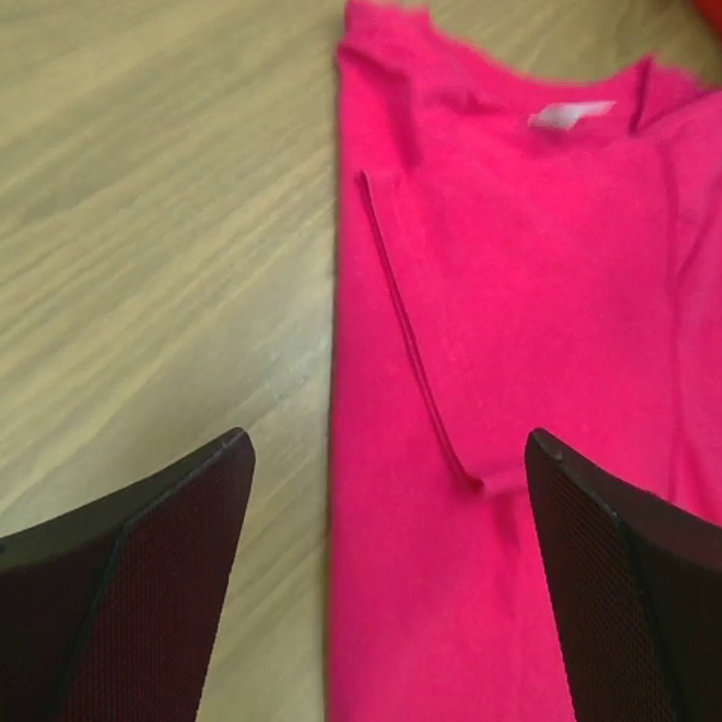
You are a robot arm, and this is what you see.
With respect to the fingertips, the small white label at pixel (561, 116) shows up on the right side of the frame.
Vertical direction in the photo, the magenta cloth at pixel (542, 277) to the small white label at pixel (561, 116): up.
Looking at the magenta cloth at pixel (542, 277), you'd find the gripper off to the left in this shot.
